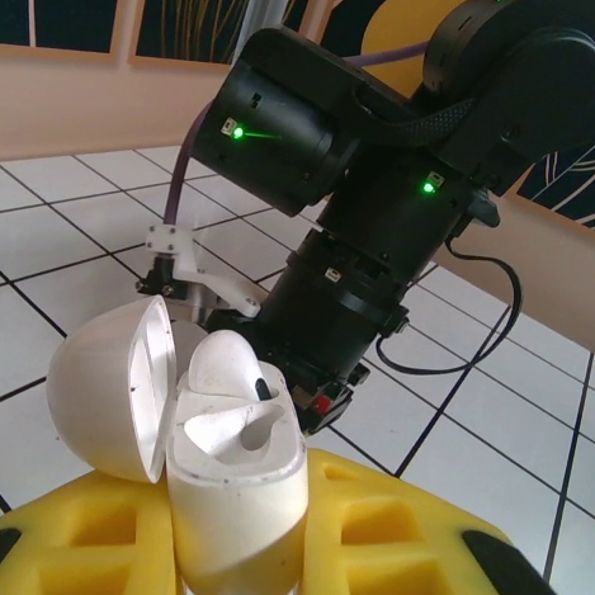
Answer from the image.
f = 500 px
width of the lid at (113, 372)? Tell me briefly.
The true width of the lid at (113, 372) is 19mm.
